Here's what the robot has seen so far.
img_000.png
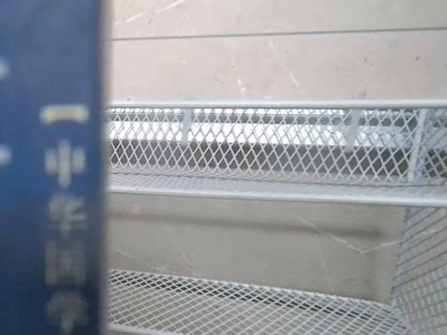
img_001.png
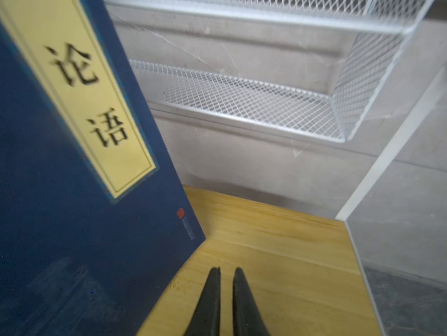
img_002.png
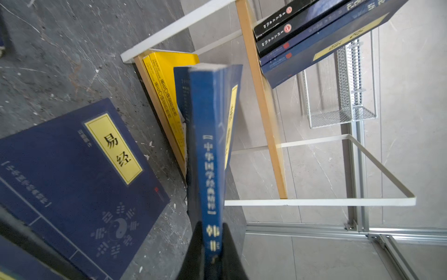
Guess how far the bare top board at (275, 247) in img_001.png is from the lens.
The bare top board at (275, 247) in img_001.png sits about 17.6 cm away.
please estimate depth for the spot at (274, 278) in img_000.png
37.8 cm from the camera.
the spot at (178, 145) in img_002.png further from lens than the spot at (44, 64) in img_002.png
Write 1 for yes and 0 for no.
1
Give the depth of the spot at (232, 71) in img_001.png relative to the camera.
28.3 cm from the camera.
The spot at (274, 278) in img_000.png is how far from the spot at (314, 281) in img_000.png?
About 2.9 cm apart.
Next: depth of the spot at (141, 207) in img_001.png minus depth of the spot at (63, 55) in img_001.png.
It's 3.9 cm farther away.
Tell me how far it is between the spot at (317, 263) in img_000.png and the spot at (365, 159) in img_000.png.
Approximately 7.9 cm.
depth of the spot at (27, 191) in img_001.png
The camera is 7.7 cm from the spot at (27, 191) in img_001.png.
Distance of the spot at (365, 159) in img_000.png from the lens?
It's about 35.7 cm away.
